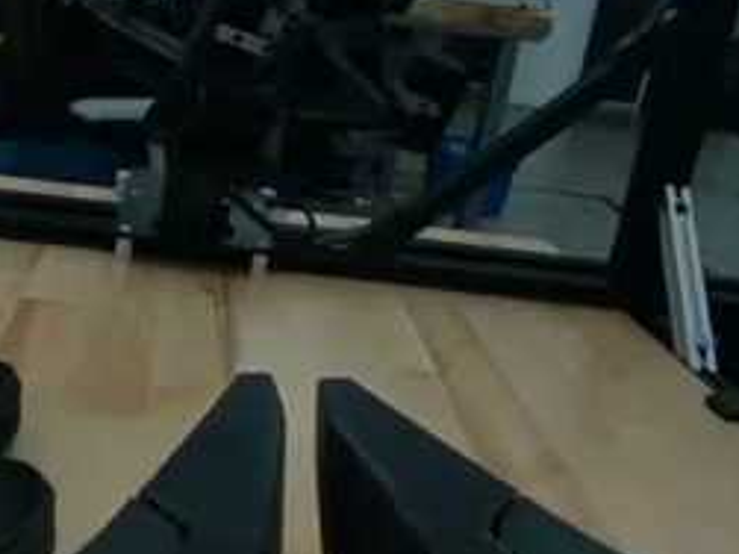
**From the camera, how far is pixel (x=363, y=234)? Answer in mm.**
The camera is 804 millimetres from pixel (x=363, y=234).

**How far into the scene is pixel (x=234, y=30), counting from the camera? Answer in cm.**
57.5 centimetres, roughly.

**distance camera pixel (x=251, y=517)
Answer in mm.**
Depth: 70 millimetres.

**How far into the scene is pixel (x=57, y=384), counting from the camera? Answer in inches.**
It's about 20.5 inches away.

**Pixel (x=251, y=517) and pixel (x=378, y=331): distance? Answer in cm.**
Roughly 62.8 centimetres.

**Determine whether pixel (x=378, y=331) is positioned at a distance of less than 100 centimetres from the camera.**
Yes.

